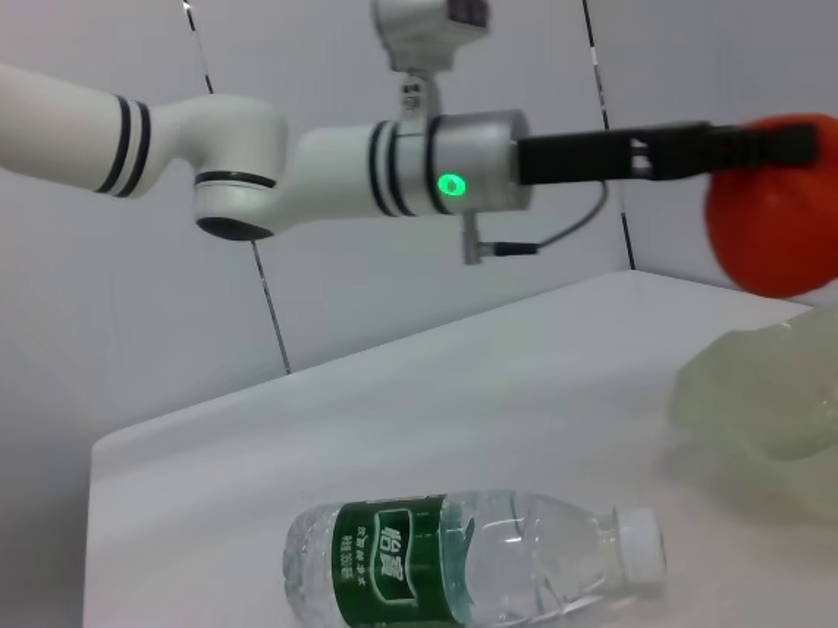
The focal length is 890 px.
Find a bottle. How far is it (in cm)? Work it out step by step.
Position in the image: (474, 558)
Opposite edges: (283, 569), (661, 549)
Apparent size = √((661 − 283)² + (569 − 549)²) = 379 px
True size ≈ 17.5 cm
Distance from the camera = focal length × true size ÷ apparent size = 890 × 17.5 ÷ 379 = 41.1 cm
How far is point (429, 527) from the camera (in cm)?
40.5
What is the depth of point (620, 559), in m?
0.40
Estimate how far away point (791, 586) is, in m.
0.39
